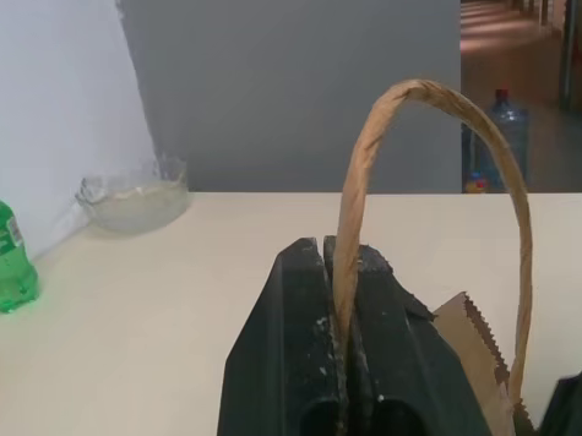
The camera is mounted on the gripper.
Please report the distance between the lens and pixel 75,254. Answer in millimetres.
654
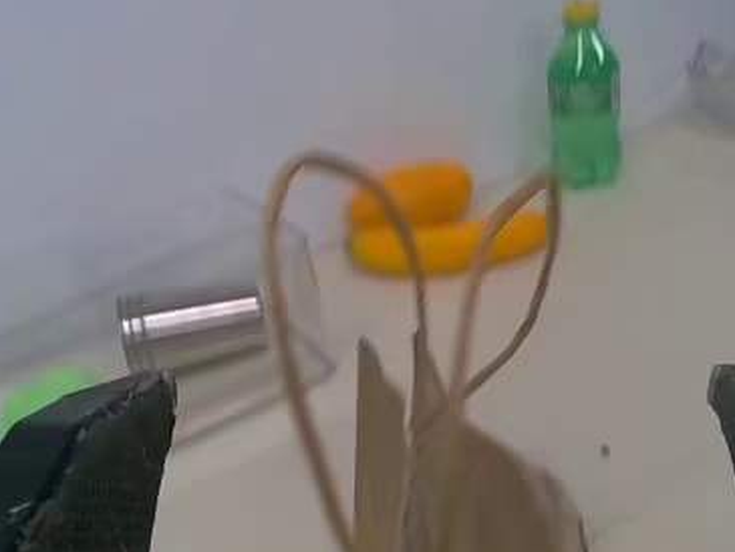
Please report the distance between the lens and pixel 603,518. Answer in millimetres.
360
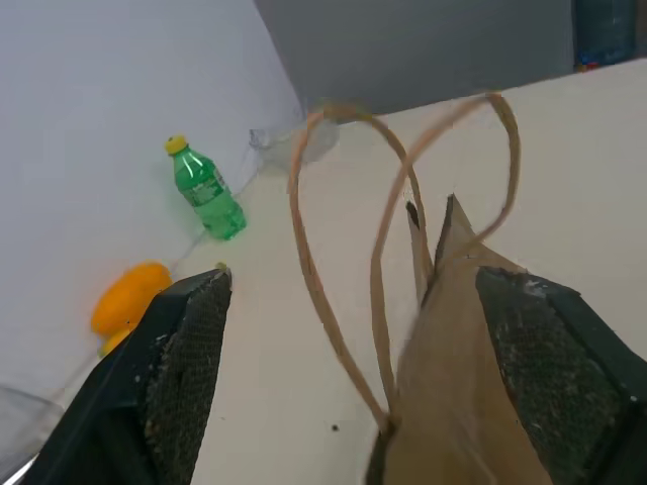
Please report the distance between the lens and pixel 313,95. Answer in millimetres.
861
